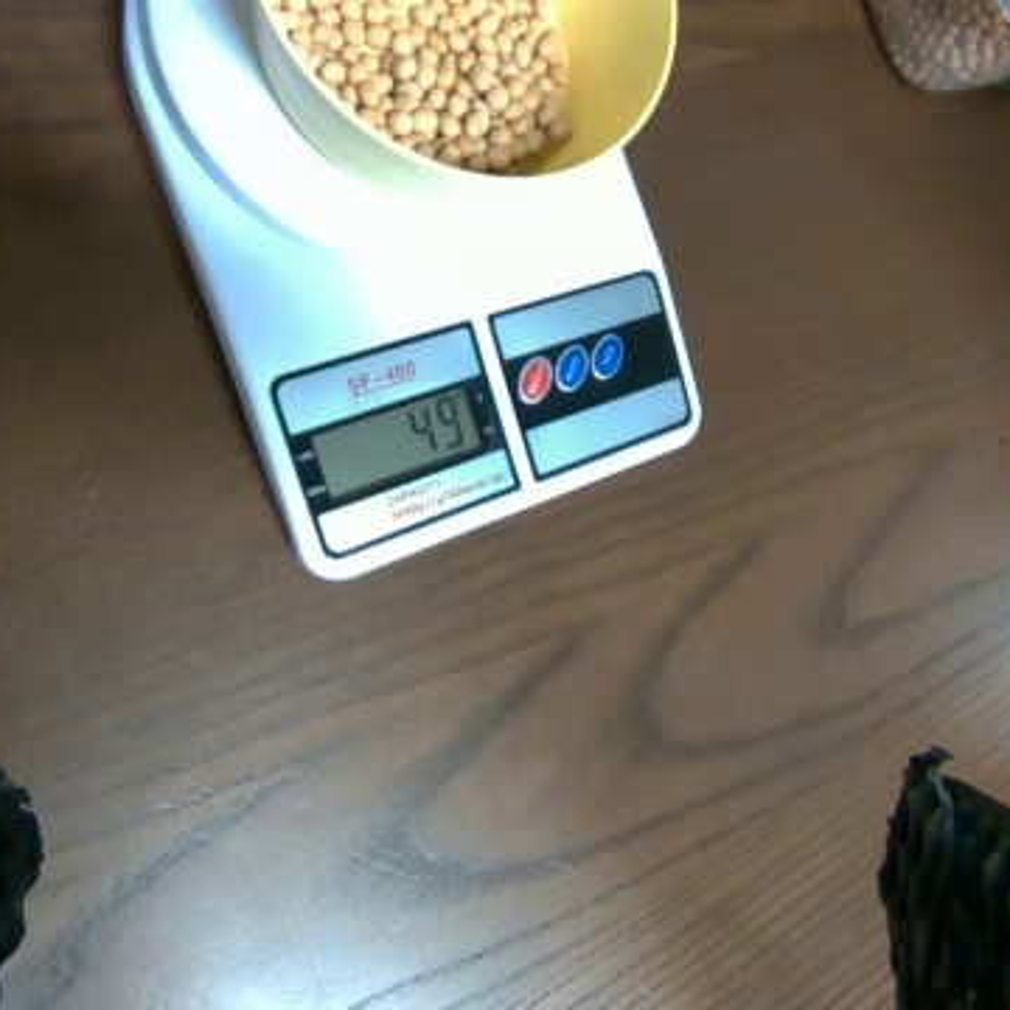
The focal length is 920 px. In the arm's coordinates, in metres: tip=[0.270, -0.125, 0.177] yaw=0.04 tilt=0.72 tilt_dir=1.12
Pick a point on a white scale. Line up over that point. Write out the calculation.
White scale: at (214, 231)
Going straight down, the gripper lands at: (217, 714)
Error right in the image ≈ -0.013 m
Error up in the image ≈ 0.137 m
Image right, in the arm's axes = (cos(yaw), sin(yaw)) = (cos(0.04), sin(0.04)) = (0.999, 0.040)
Image up, in the arm's axes = (-sin(yaw), cos(yaw)) = (-0.040, 0.999)
Move = error right × image right + error up × image up = -0.013 × (0.999, 0.040) + 0.137 × (-0.040, 0.999) = (-0.018, 0.136) m
Target = tip + move = (0.270, -0.125) + (-0.018, 0.136) = (0.252, 0.011) m
Distance to move = √((-0.018)² + 0.136²) = 0.137 m
Lined up already (within 0.02 m)? 0.137 ≥ 0.02, so no
